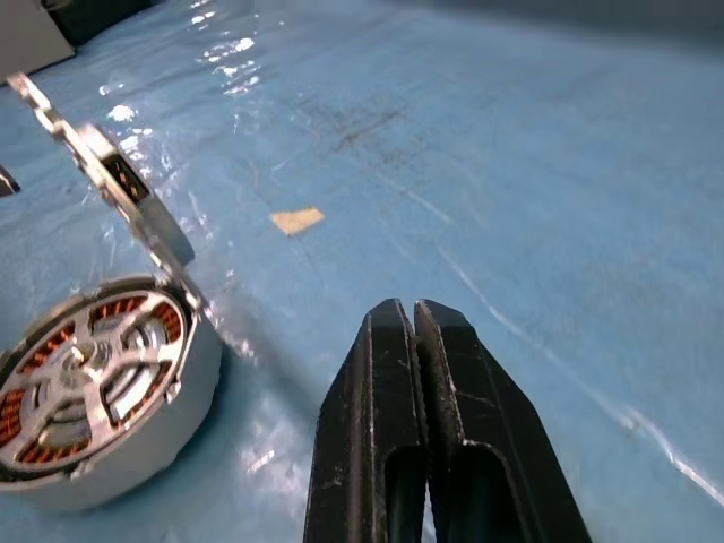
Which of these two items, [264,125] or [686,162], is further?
[264,125]

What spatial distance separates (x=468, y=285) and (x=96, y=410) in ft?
0.515

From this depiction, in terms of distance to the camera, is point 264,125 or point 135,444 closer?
point 135,444

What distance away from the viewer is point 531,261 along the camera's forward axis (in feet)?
0.670

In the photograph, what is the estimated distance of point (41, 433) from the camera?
16.3cm

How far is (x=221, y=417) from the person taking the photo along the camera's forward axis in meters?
0.181

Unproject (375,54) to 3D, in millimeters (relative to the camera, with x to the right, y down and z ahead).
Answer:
(17, -213, 437)

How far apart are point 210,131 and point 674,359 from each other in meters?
0.367

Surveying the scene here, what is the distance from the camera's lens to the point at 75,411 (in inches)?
6.53

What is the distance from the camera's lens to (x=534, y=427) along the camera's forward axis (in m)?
0.065

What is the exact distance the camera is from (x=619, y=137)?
0.258 meters

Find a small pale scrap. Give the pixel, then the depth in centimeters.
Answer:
(296, 221), 26.3 centimeters

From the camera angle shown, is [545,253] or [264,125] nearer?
[545,253]

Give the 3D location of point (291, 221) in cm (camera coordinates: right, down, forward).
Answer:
(-3.9, -3.0, 26.4)

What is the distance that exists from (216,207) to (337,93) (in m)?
0.165

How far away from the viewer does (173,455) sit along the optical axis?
0.164 meters

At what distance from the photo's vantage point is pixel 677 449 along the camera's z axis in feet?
0.455

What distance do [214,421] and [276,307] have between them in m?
0.060
